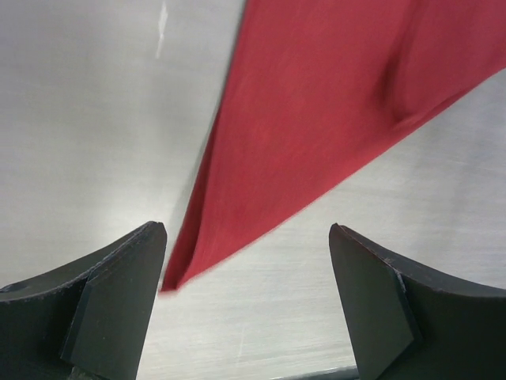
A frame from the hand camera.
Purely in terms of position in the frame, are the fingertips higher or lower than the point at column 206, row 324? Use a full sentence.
In the frame, the fingertips appear higher than the point at column 206, row 324.
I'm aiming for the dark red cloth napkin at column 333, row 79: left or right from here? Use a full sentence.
From the hand's current position, the dark red cloth napkin is to the right.
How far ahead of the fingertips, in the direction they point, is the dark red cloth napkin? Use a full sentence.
For the fingertips to be even with the dark red cloth napkin, the arm must advance 16.9 cm.
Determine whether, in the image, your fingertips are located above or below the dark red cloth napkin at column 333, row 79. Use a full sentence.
In the image, the fingertips are below the dark red cloth napkin at column 333, row 79.
